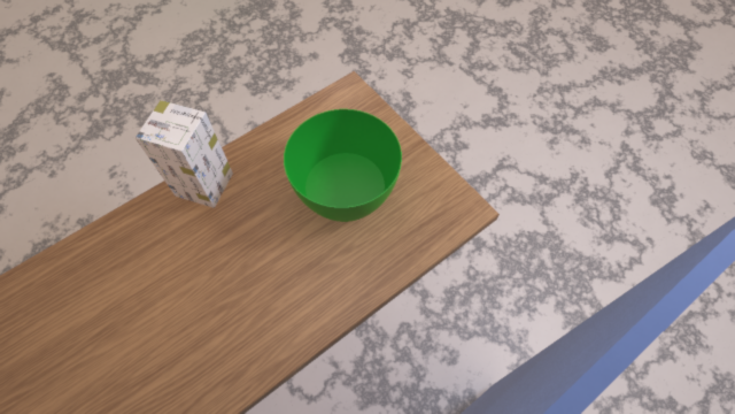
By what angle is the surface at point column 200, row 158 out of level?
90°
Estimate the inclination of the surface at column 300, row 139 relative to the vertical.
8°
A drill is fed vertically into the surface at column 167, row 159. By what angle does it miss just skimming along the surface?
0°
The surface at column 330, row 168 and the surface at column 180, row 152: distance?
33 centimetres
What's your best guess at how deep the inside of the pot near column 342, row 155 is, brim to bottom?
11 centimetres
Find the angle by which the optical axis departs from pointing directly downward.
28°
